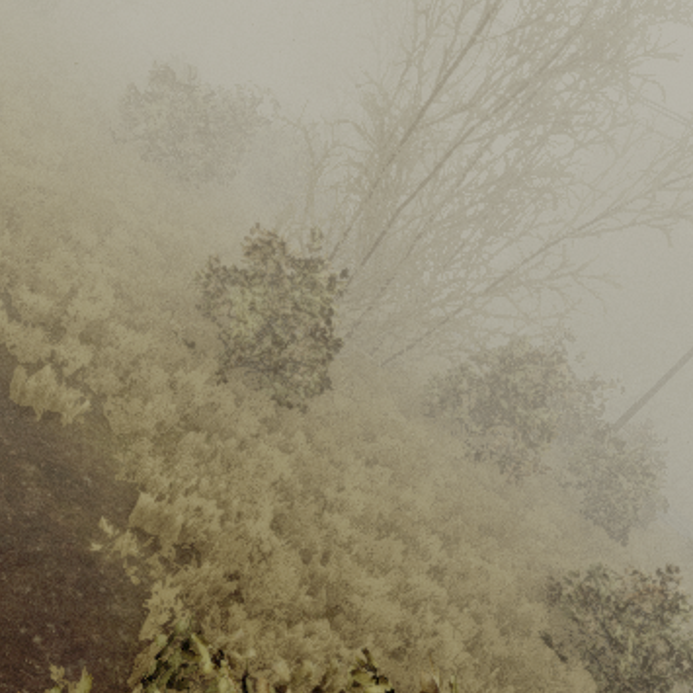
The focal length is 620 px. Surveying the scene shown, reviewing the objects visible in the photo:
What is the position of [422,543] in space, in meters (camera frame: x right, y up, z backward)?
(1.09, -2.83, -8.83)

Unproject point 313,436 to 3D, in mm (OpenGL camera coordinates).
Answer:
(-526, -1439, -9886)

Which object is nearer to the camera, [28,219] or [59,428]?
[59,428]

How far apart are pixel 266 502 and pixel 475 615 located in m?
3.77

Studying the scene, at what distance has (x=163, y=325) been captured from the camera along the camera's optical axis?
362 inches

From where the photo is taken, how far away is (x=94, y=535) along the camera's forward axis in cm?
565

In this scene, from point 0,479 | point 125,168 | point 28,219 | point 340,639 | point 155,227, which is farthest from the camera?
point 125,168

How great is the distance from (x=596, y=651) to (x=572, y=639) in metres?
0.54

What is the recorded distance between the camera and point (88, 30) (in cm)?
3351

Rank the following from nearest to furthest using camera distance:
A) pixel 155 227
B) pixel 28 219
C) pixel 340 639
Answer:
1. pixel 340 639
2. pixel 28 219
3. pixel 155 227

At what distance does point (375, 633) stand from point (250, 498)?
2.00 meters

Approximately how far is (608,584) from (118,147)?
49.6 feet

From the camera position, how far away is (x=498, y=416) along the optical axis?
49.3 ft

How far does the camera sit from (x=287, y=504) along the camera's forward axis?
24.5ft

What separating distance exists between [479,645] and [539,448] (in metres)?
7.44

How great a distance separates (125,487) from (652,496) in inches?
799

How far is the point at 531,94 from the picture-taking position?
12.5 metres

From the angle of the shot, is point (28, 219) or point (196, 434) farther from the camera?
point (28, 219)

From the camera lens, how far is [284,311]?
28.7ft

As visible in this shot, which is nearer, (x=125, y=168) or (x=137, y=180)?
(x=137, y=180)

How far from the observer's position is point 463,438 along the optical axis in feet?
51.4
